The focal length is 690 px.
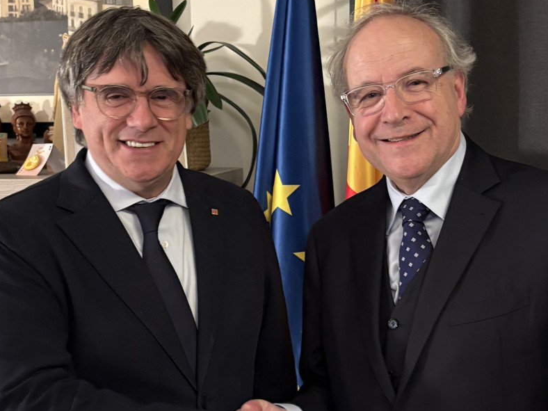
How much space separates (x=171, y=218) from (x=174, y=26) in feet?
1.33

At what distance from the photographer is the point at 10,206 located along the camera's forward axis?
1374 millimetres

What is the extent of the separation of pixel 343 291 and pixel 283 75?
1.11m

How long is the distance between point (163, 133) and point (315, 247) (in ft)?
1.46

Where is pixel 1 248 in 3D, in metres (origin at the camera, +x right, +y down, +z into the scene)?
(-0.52, 0.08, 1.33)

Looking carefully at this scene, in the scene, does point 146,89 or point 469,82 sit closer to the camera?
point 146,89

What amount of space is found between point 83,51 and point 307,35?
1147mm

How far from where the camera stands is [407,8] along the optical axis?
1575 millimetres

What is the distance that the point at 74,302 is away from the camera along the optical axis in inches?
52.2

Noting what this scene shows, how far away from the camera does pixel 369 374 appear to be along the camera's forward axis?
1426mm

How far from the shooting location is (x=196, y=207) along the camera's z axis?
153 cm

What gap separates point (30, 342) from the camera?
50.5 inches

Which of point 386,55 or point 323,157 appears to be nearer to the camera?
point 386,55

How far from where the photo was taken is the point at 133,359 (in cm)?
132

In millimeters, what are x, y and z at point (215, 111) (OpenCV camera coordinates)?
(-229, -366, 2734)

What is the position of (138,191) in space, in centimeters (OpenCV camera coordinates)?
(-29, -3, 147)

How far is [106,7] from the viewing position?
8.67 feet

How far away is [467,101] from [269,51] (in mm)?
724

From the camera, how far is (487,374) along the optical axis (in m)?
1.32

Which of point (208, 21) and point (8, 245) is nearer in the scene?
point (8, 245)

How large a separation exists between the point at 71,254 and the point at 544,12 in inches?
70.2
